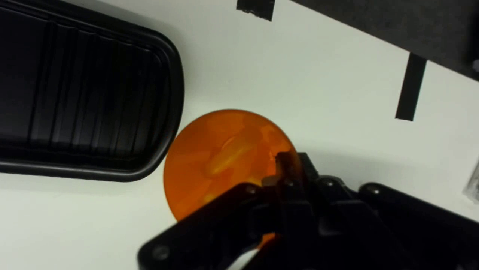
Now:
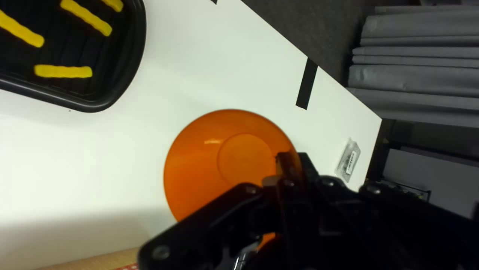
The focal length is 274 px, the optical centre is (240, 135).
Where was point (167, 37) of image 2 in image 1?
[212, 77]
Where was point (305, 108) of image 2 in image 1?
[410, 119]
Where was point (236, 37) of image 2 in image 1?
[300, 54]
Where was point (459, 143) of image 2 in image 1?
out of view
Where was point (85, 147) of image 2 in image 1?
[137, 213]
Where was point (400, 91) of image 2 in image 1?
out of view
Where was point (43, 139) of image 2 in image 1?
[94, 212]
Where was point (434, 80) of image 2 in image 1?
out of view
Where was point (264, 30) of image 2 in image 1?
[339, 36]
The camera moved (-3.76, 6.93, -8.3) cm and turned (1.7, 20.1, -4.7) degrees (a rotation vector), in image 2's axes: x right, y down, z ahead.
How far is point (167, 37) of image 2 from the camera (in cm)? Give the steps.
Match in image 1: (212, 77)
Lens distortion: small
Corrected for the turn = (212, 77) rotated by (-1.7, -20.1, 4.7) degrees = (113, 74)
Shift in x = 113 - 167 = -54 px
Pixels from centre = 113 - 240 = -127 px
Depth = (focal length × move right - pixels from centre × move ahead) / shift = (274 × (-3.76) - (-127) × (-8.3)) / (-54) = (-1030.24 - 1054.1) / (-54) = -2084.34 / (-54) = 38.6 cm
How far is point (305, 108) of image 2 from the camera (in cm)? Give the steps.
Match in image 1: (410, 119)
Lens distortion: small
Corrected for the turn = (410, 119) rotated by (-1.7, -20.1, 4.7) degrees = (297, 137)
Shift in y = 137 - 108 = 29 px
Pixels from centre = 137 - 135 = 2 px
Depth = (focal length × move down - pixels from centre × move ahead) / shift = (274 × 6.93 - 2 × (-8.3)) / 29 = (1898.82 - (-16.6)) / 29 = 1915.42 / 29 = 66.0 cm
